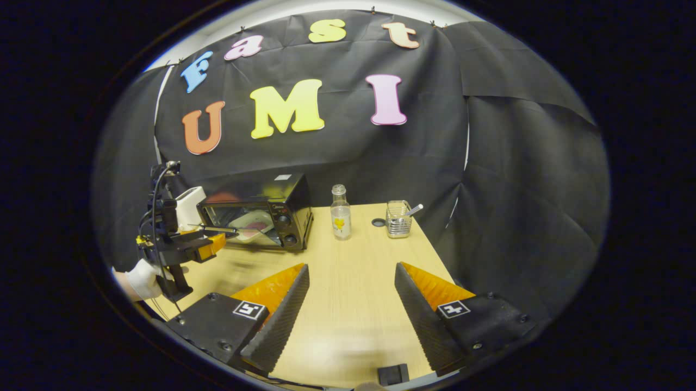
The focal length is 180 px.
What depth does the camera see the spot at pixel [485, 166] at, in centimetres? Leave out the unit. 61.2
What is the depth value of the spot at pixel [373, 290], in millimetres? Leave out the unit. 351
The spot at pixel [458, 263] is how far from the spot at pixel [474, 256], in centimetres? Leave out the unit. 15.4
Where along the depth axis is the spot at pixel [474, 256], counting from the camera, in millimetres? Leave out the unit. 690
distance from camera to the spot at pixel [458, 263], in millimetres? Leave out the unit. 816
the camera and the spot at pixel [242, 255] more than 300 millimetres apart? yes
